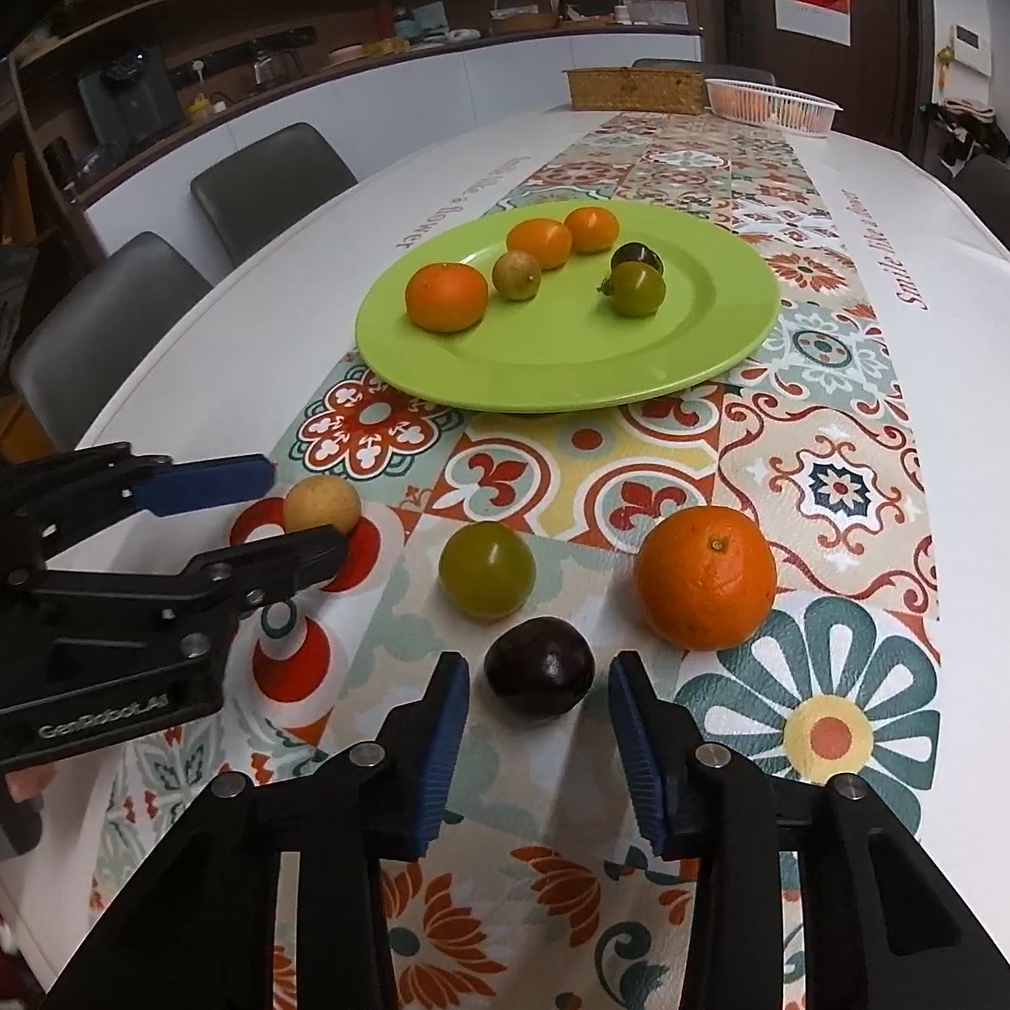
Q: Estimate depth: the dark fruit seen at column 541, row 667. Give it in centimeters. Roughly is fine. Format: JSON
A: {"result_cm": 12}
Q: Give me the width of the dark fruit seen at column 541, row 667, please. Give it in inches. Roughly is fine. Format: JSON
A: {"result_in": 1}
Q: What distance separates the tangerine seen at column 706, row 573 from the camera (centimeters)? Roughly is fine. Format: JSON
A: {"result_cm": 11}
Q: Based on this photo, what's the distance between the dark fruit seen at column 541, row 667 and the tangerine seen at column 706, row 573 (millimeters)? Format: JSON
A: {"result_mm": 47}
